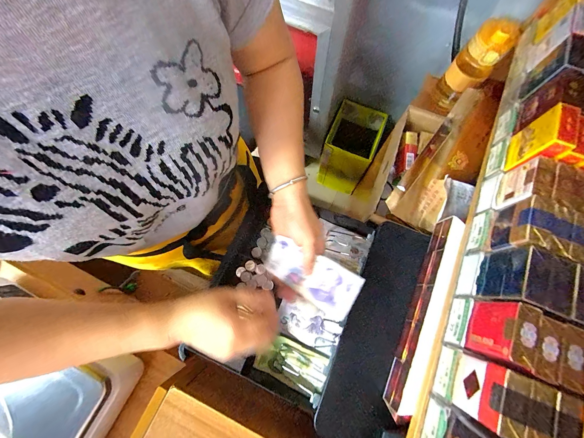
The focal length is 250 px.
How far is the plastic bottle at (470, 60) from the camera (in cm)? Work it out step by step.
Edges: (512, 18), (434, 113)
Actual span ≈ 26.3 cm
Span in pixels = √((512 − 434)² + (113 − 18)²) = 123 px
Depth = focal length × actual span / span in pixels = 250 × 26.3 / 123 = 53.5 cm
